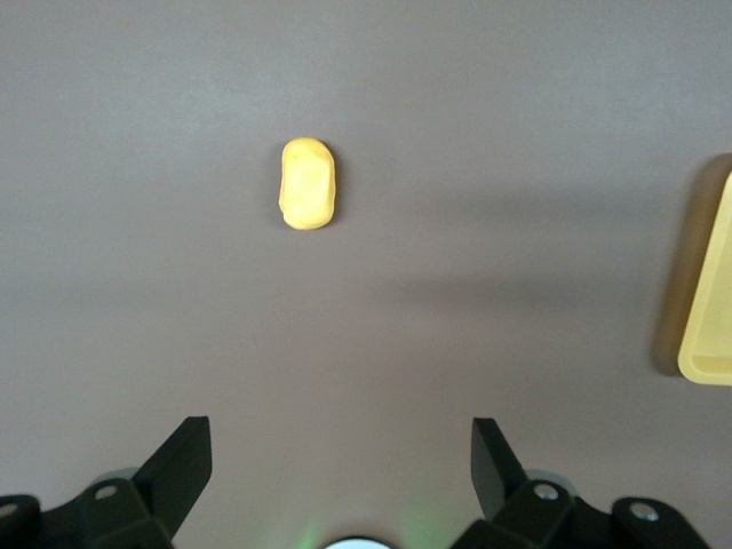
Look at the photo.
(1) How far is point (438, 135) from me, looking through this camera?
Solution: 460 millimetres.
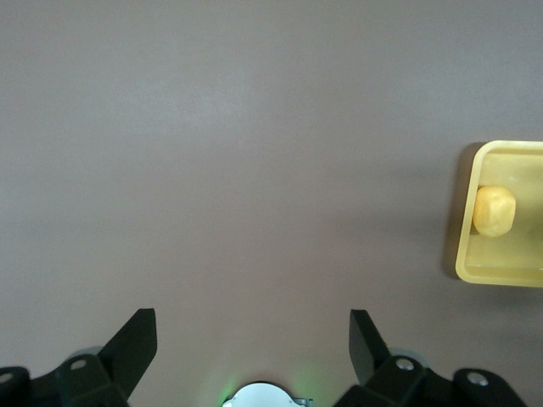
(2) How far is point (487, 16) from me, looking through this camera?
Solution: 532 millimetres.
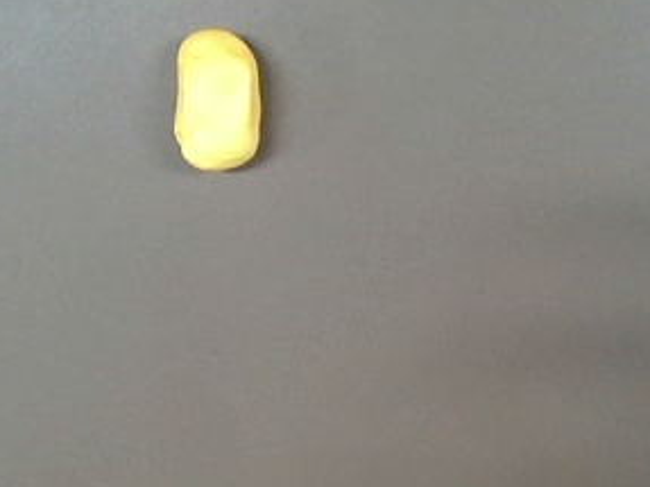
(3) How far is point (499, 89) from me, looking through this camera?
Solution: 615 millimetres.
